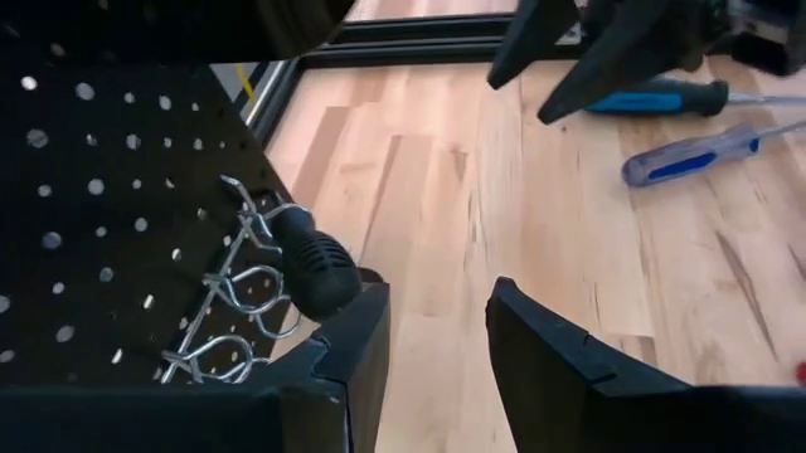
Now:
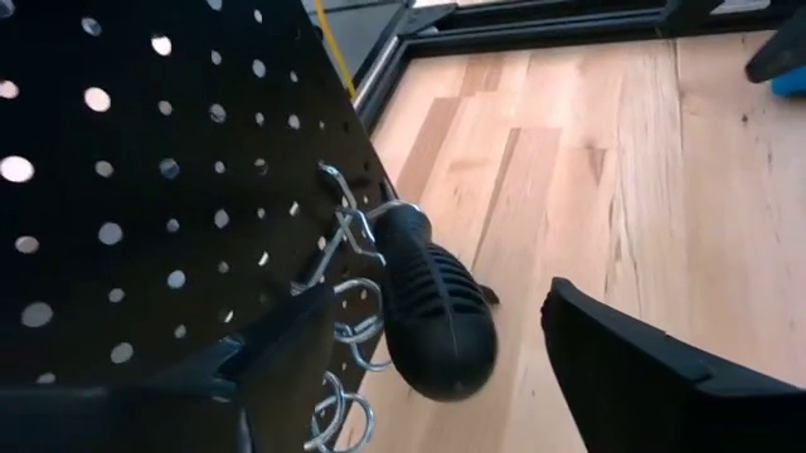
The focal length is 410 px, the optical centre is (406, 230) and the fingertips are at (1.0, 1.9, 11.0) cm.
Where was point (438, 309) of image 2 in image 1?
[323, 267]
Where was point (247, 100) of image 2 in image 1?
[157, 129]
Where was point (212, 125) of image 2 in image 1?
[127, 150]
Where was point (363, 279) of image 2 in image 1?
[263, 266]
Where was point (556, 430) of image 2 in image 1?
[428, 375]
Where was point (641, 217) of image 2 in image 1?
[491, 206]
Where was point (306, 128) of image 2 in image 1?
[209, 149]
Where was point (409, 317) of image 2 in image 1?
[304, 272]
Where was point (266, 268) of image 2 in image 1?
[179, 263]
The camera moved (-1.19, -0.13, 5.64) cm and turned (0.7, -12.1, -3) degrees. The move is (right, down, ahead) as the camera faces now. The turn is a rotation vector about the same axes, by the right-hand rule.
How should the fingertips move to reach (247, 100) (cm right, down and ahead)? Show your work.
Match in image 1: (157, 129)
Lens distortion: small
Corrected for the turn = (157, 129) rotated by (-0.7, 12.1, 3) degrees = (269, 134)
Shift in y = 134 - 100 = 34 px
Pixels from centre = 134 - 230 = -96 px
Depth = (focal length * move down - pixels from centre * move ahead) / shift = (410 * (-0.13) - (-96) * 5.64) / 34 = (-53.3 - (-541.44)) / 34 = 488.14 / 34 = 14.4 cm
Right of the camera = (x - centre x) * depth / focal length = (247 - 406) * 14.4 / 410 = -5.6 cm
Down from the camera = (y - centre y) * depth / focal length = (100 - 230) * 14.4 / 410 = -4.6 cm
From the fingertips = (right, down, depth) - fingertips = (-5.6, -4.6, 14.4) - (1.0, 1.9, 11.0) = (-6.6, -6.5, 3.4) cm
Between the fingers? no
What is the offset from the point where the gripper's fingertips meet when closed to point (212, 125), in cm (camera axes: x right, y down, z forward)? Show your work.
Match in image 1: (127, 150)
Lens distortion: small
Corrected for the turn = (127, 150) rotated by (-0.7, 12.1, 3) degrees = (243, 153)
Shift in x = 243 - 212 = 31 px
Pixels from centre = 243 - 406 = -163 px
Depth = (focal length * move right - pixels from centre * move ahead) / shift = (410 * (-1.19) - (-163) * 5.64) / 31 = (-487.9 - (-919.32)) / 31 = 431.42 / 31 = 13.9 cm
Right of the camera = (x - centre x) * depth / focal length = (212 - 406) * 13.9 / 410 = -6.6 cm
Down from the camera = (y - centre y) * depth / focal length = (125 - 230) * 13.9 / 410 = -3.6 cm
From the fingertips = (right, down, depth) - fingertips = (-6.6, -3.6, 13.9) - (1.0, 1.9, 11.0) = (-7.6, -5.5, 2.9) cm
Between the fingers? no
